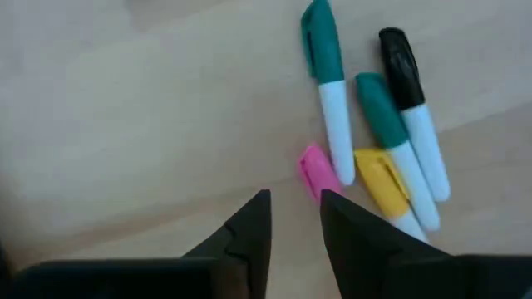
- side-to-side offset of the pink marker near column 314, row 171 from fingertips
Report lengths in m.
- 0.014 metres right
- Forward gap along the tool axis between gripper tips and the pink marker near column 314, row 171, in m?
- 0.035 metres
